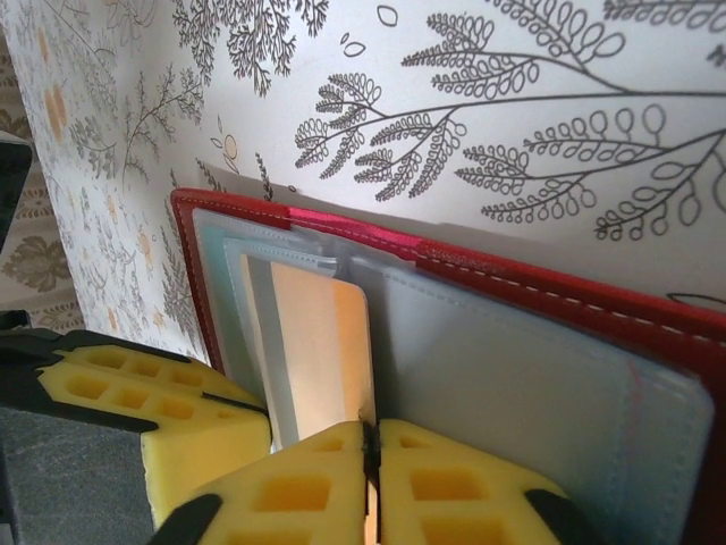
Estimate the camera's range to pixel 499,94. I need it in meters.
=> Roughly 0.066m.
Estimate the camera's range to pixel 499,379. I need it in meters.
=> Roughly 0.071m.
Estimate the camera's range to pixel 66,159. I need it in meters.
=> Roughly 0.340m.
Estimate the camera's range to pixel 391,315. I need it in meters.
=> Roughly 0.087m.
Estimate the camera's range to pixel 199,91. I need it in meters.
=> Roughly 0.141m.
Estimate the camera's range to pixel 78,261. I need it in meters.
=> Roughly 0.424m.
